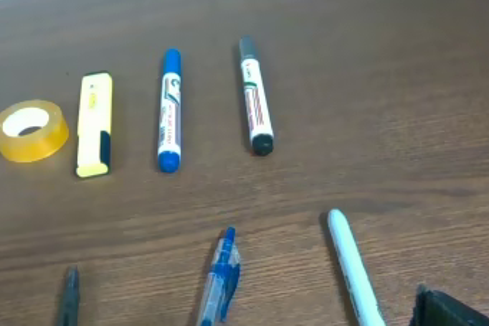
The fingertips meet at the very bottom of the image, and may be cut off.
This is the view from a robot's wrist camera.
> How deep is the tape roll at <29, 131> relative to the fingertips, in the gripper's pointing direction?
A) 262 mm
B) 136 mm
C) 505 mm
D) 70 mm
A
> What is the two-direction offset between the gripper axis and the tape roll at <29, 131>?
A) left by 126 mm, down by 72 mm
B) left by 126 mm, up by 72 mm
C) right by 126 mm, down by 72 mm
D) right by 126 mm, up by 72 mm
A
